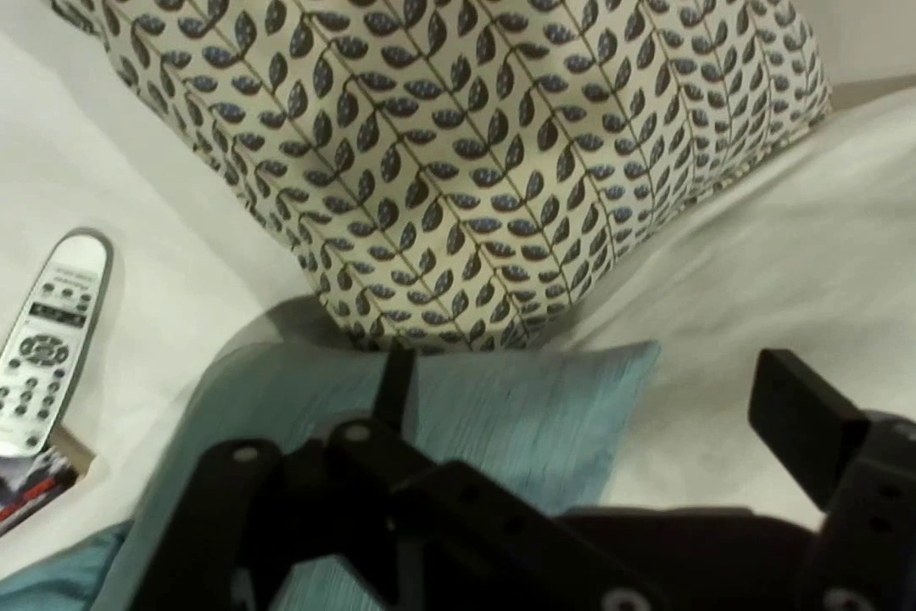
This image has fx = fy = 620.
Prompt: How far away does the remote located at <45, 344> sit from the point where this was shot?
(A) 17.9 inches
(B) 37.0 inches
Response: (A) 17.9 inches

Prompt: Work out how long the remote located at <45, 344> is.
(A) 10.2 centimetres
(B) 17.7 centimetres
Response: (B) 17.7 centimetres

